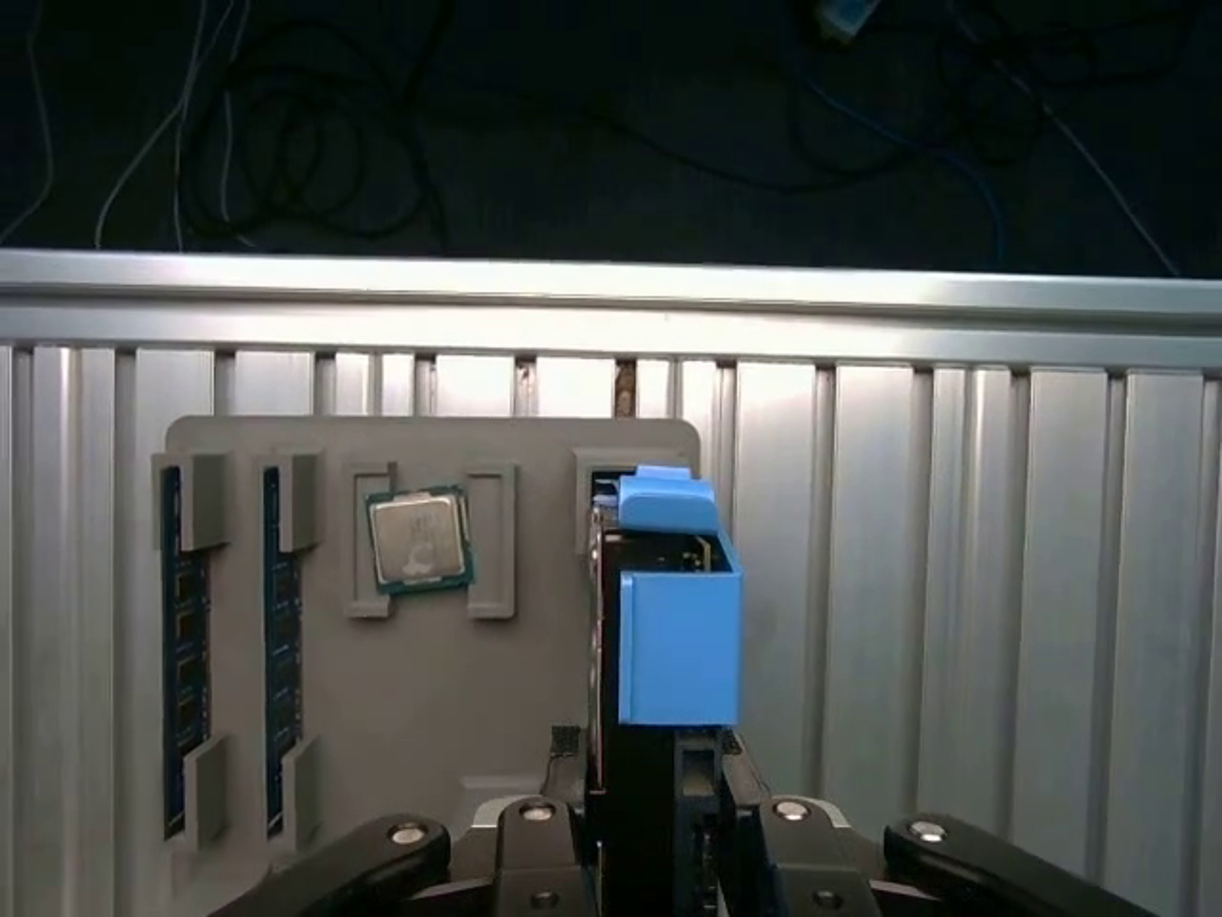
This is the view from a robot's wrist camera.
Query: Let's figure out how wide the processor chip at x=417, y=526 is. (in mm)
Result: 35
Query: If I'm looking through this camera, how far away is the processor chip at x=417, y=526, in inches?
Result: 11.0
